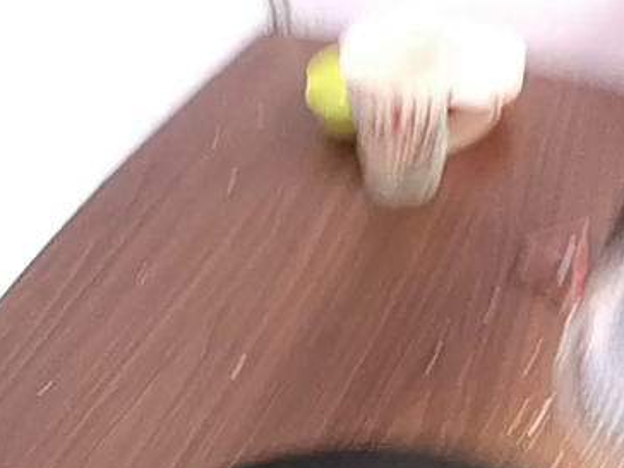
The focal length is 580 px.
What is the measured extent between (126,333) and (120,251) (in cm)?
10.4

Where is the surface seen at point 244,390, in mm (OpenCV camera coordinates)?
(-52, 119, 430)

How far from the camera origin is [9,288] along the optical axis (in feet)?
1.795

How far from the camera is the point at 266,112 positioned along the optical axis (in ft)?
2.242

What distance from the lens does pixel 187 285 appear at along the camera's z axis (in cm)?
51.2

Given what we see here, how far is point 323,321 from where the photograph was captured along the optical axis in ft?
1.523

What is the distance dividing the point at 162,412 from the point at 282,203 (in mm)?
238

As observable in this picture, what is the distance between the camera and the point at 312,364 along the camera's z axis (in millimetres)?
437

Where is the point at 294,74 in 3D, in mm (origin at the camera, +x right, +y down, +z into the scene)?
(-24, -209, 738)

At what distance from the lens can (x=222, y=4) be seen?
30.15 inches

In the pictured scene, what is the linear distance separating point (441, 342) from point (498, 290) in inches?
2.74

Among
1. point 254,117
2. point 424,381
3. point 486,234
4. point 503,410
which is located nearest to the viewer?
point 503,410

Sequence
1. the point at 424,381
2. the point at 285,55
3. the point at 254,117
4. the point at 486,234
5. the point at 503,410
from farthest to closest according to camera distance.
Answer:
the point at 285,55, the point at 254,117, the point at 486,234, the point at 424,381, the point at 503,410

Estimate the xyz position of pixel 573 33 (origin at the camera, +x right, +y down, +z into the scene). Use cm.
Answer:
(34.0, -26.4, 67.1)

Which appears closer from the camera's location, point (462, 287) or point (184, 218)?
point (462, 287)

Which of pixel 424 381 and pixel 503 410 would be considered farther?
pixel 424 381

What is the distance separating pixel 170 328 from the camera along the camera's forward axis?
1.576ft

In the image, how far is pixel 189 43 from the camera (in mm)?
731

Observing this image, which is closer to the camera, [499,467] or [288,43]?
[499,467]

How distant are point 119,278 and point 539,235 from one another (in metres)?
0.393

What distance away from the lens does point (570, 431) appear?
36.4 centimetres

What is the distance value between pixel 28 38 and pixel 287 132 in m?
0.303

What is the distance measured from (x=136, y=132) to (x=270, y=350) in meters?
0.369
